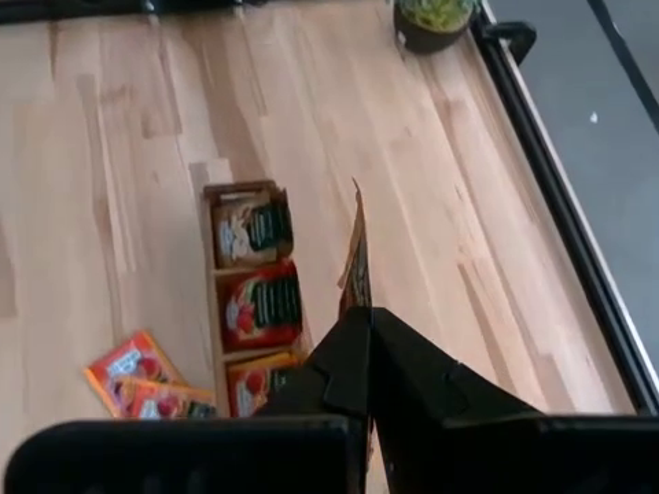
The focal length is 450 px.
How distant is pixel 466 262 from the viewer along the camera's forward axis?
501mm

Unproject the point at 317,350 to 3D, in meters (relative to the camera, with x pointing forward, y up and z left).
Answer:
(0.079, -0.018, 0.002)

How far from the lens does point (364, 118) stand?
54.5cm

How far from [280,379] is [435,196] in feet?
0.910

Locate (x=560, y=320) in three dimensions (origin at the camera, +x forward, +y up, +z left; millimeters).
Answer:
(494, -82, -259)

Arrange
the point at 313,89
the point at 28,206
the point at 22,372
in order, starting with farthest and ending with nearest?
the point at 313,89
the point at 28,206
the point at 22,372

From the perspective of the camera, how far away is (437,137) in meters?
0.550

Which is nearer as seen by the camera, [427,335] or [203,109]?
[427,335]

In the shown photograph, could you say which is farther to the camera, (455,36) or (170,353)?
(455,36)

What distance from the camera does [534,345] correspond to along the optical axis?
0.480 m

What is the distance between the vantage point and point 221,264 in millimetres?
432

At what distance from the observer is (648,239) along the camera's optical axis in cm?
157.9

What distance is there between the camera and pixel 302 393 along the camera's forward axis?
0.209 ft

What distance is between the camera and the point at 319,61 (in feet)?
1.852

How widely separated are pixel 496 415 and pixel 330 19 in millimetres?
622

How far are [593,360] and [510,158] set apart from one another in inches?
10.02

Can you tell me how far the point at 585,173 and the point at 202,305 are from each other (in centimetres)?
164.0
